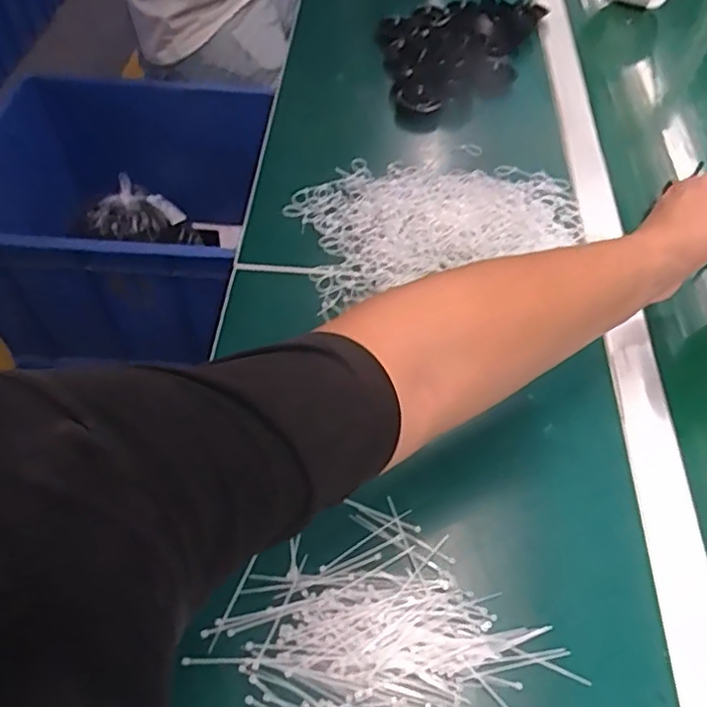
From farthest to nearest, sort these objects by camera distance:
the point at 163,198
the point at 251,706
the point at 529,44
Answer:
the point at 163,198 → the point at 529,44 → the point at 251,706

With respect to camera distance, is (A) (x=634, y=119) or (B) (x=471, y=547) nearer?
(B) (x=471, y=547)

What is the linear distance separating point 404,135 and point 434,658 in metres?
0.602

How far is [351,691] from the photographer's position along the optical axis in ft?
1.209

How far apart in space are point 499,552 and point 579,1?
0.985 m

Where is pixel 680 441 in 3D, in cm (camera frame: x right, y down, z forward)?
(27.4, 7.4, 50.3)

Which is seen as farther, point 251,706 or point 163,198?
point 163,198

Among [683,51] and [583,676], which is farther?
[683,51]

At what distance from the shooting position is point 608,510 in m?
0.459

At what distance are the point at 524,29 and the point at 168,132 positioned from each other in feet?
2.189

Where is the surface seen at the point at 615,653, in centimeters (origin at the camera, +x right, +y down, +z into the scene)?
(17.4, 19.9, 38.8)

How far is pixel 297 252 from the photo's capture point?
0.624 metres

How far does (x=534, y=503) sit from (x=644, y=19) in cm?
89.5

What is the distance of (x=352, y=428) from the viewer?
284 mm

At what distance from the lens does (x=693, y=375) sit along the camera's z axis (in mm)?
545

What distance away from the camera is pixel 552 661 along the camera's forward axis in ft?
1.258

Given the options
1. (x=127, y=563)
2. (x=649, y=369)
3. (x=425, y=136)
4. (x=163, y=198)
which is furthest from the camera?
(x=163, y=198)

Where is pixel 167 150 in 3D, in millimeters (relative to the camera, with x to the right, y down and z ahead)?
(-357, -386, 1229)

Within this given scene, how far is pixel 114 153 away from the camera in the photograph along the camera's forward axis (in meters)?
1.200

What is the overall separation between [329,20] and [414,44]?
0.129 meters

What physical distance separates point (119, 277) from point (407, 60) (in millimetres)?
503

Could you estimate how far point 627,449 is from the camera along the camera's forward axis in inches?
19.30

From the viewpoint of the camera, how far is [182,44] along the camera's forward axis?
1310mm
